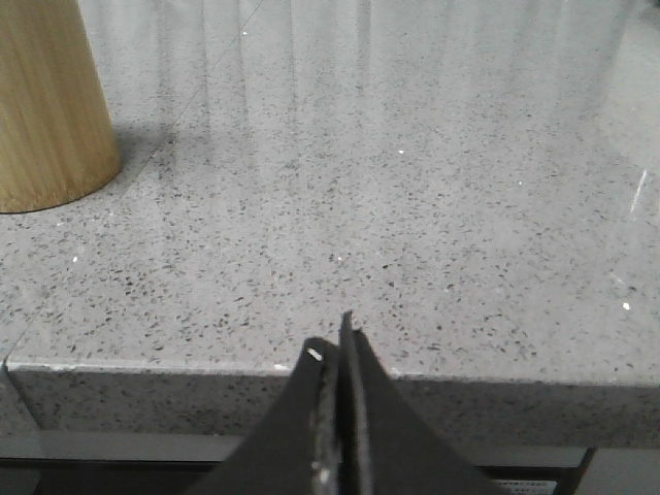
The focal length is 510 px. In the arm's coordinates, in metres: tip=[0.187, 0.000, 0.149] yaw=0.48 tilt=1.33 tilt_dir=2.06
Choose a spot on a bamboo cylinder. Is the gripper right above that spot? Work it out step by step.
Bamboo cylinder: at (47, 104)
Going straight down, the gripper lands at: (347, 481)
Offset right in the image ≈ -0.131 m
Offset up in the image ≈ 0.149 m
Image right, in the arm's axes = (cos(yaw), sin(yaw)) = (cos(0.48), sin(0.48)) = (0.887, 0.462)
Image up, in the arm's axes = (-sin(yaw), cos(yaw)) = (-0.462, 0.887)
Move = offset right × image right + offset up × image up = -0.131 × (0.887, 0.462) + 0.149 × (-0.462, 0.887) = (-0.185, 0.072) m
New position = tip + move = (0.187, 0.000) + (-0.185, 0.072) = (0.002, 0.072) m
Distance to move = √((-0.185)² + 0.072²) = 0.199 m
Lined up (within 0.02 m)? 0.199 ≥ 0.02, so no
